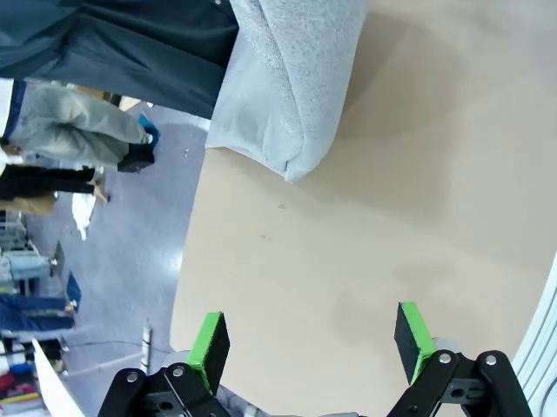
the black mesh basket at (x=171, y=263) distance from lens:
Black mesh basket not found.
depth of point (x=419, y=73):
370mm.
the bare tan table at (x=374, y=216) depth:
404mm.
